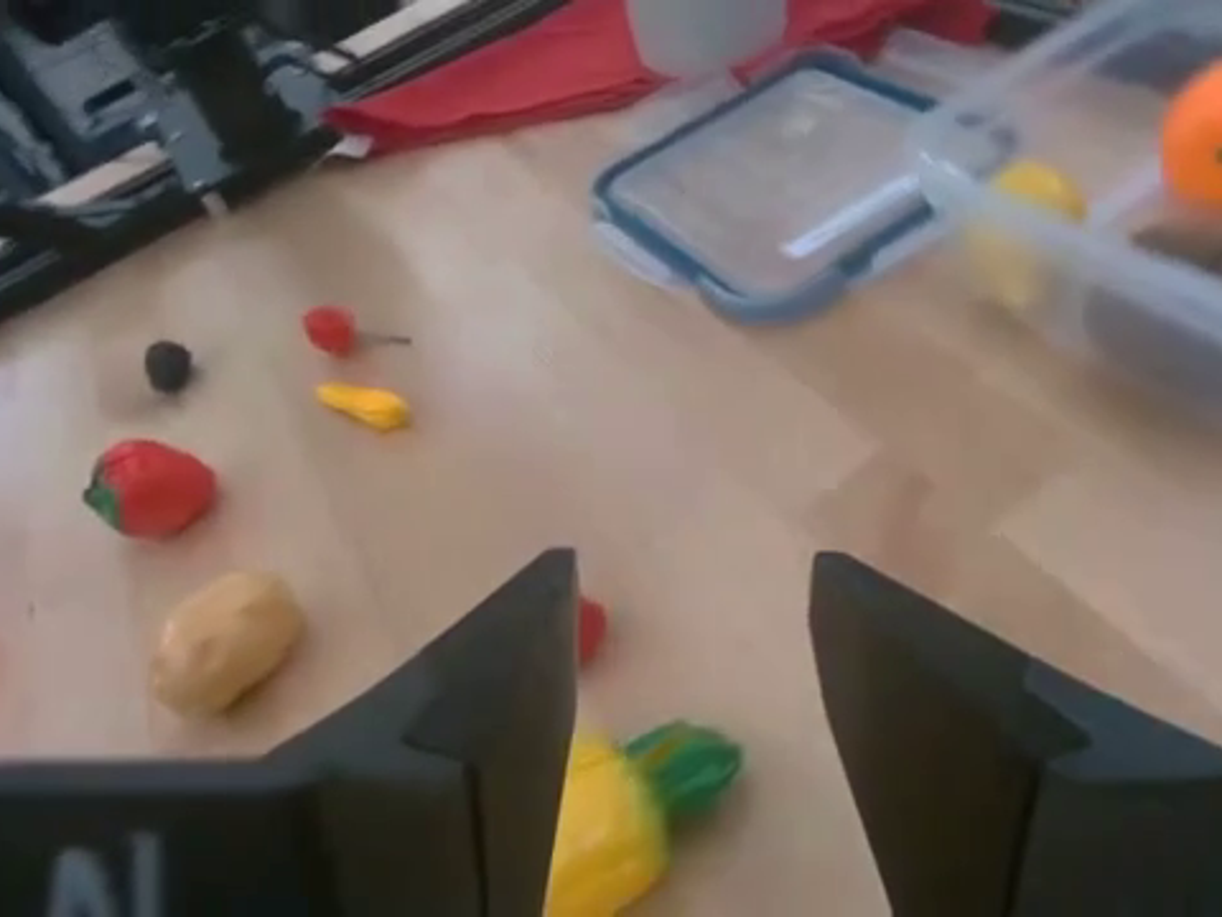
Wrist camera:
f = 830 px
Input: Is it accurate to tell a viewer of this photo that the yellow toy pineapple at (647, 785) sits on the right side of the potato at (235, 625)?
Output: Yes
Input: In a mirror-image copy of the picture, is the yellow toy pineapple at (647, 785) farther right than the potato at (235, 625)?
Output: No
